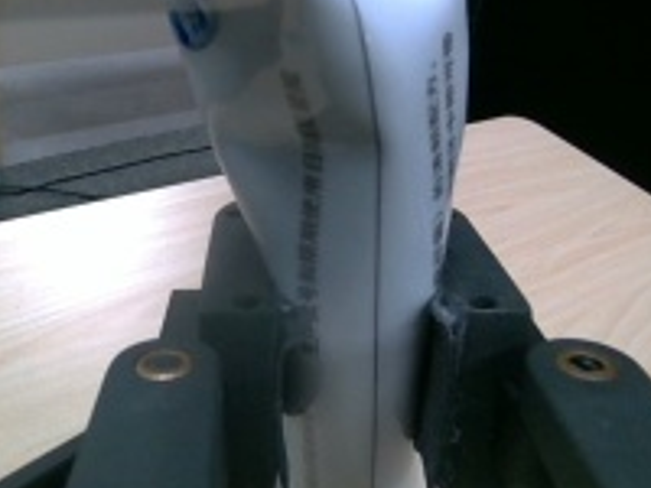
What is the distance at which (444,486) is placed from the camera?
8.7 centimetres

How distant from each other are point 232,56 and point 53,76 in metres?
1.699

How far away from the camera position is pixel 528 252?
52.7cm

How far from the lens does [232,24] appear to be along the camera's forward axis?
6.9 cm

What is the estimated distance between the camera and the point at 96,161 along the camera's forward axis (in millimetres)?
1621

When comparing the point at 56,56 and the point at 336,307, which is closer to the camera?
the point at 336,307

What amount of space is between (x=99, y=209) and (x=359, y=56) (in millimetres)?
420

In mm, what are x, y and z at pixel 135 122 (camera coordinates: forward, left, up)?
(1777, 494, 316)

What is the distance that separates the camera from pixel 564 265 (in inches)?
20.65

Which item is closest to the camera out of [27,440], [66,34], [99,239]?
[27,440]

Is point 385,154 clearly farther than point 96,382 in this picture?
No

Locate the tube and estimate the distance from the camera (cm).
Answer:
(343, 144), 7.4 cm

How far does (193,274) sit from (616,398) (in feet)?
1.229

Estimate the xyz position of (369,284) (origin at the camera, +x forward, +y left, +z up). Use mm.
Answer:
(82, -5, -5)

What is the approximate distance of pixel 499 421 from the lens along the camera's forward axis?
0.277ft

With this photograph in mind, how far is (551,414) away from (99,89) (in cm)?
177.1

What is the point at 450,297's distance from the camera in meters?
0.085

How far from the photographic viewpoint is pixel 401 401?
0.091 meters
